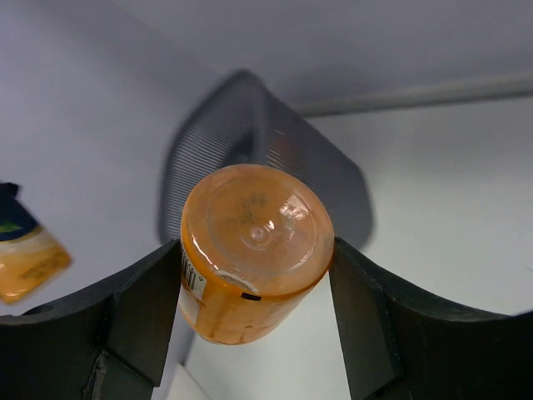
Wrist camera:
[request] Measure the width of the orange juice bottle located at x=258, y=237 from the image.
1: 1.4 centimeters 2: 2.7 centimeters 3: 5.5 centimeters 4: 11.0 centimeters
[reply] 3: 5.5 centimeters
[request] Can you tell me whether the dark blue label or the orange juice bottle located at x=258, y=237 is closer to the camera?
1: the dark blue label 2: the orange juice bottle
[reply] 2: the orange juice bottle
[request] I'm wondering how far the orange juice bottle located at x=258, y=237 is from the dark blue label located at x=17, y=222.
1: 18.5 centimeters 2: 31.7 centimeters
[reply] 2: 31.7 centimeters
